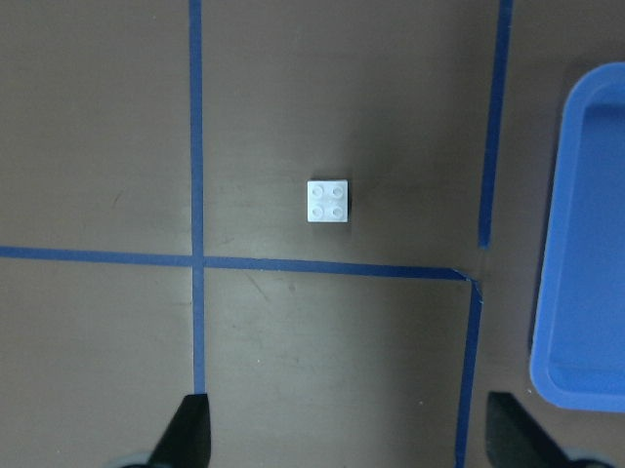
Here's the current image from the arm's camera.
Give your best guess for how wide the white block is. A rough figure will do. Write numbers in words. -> Three centimetres.
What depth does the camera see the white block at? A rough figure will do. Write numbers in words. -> Thirty-six centimetres.
